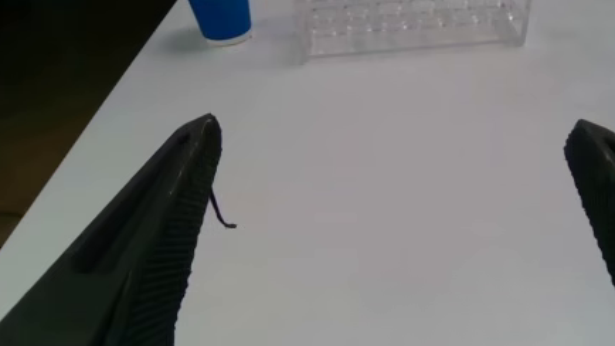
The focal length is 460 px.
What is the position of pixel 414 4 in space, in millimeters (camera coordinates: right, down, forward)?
(107, -167, 439)

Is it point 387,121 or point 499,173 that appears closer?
point 499,173

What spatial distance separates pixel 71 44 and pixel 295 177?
2.565 meters

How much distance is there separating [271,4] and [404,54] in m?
0.230

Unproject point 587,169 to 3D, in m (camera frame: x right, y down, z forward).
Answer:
(0.068, -0.001, 0.104)

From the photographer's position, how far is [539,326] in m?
0.243

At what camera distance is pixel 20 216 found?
5.121 ft

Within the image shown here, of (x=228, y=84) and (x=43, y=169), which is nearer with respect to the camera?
(x=228, y=84)

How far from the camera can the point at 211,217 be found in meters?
0.339

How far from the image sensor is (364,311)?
26.8cm

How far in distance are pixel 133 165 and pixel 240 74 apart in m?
0.149

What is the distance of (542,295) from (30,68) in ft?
8.666

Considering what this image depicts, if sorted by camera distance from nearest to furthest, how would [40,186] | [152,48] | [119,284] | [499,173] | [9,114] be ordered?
1. [119,284]
2. [499,173]
3. [152,48]
4. [40,186]
5. [9,114]

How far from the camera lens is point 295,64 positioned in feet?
1.586

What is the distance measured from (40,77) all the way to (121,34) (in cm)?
46.0

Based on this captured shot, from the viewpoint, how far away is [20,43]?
8.549 ft

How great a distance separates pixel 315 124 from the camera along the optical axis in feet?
1.318

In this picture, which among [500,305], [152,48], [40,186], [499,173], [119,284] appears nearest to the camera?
[119,284]

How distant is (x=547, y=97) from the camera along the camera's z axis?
0.383 metres

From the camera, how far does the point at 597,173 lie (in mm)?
100

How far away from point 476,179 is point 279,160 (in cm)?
15.4

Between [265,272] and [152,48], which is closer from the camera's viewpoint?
[265,272]

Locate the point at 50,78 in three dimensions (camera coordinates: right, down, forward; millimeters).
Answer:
(-1206, -448, 2249)
